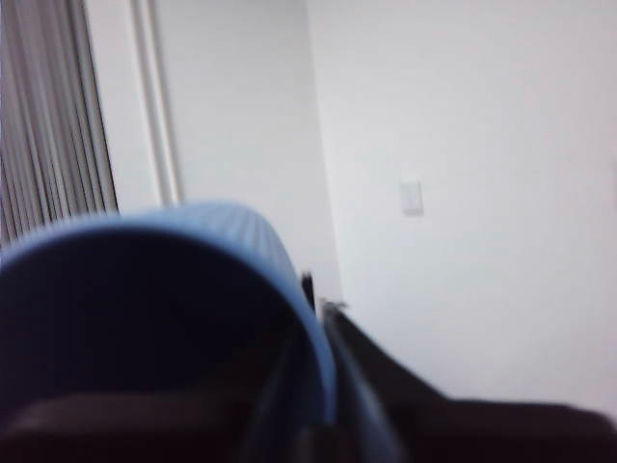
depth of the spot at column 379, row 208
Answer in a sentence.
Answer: The camera sees the spot at column 379, row 208 at a depth of 1.29 m.
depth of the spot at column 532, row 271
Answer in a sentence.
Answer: The camera sees the spot at column 532, row 271 at a depth of 0.88 m.
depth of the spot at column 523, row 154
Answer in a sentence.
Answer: The camera sees the spot at column 523, row 154 at a depth of 0.87 m.
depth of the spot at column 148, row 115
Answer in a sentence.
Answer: The camera sees the spot at column 148, row 115 at a depth of 1.25 m.
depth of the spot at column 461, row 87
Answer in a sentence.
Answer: The camera sees the spot at column 461, row 87 at a depth of 0.97 m.
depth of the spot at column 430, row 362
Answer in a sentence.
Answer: The camera sees the spot at column 430, row 362 at a depth of 1.22 m.
